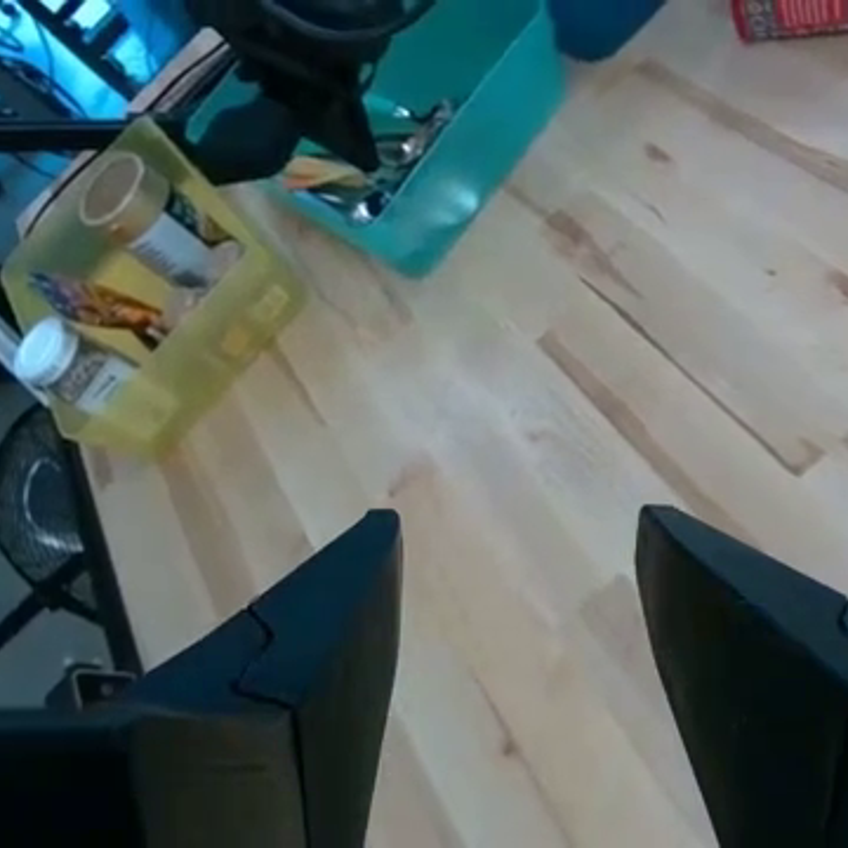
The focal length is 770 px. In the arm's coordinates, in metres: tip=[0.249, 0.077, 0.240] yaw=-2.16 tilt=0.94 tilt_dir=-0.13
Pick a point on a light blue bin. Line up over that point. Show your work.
Light blue bin: pixel (505, 60)
Going straight down, the gripper lands at: (816, 703)
Offset right in the image ≈ -0.093 m
Offset up in the image ≈ 0.352 m
Image right, in the arm's axes = (cos(yaw), sin(yaw)) = (cos(-2.16), sin(-2.16)) = (-0.556, -0.831)
Image up, in the arm's axes = (-sin(yaw), cos(yaw)) = (0.831, -0.556)
Move = offset right × image right + offset up × image up = -0.093 × (-0.556, -0.831) + 0.352 × (0.831, -0.556) = (0.344, -0.118) m
Target = tip + move = (0.249, 0.077) + (0.344, -0.118) = (0.593, -0.041) m
Length of the move = √(0.344² + (-0.118)²) = 0.364 m
Lined up to begin with (within 0.02 m)? 0.364 ≥ 0.02, so no
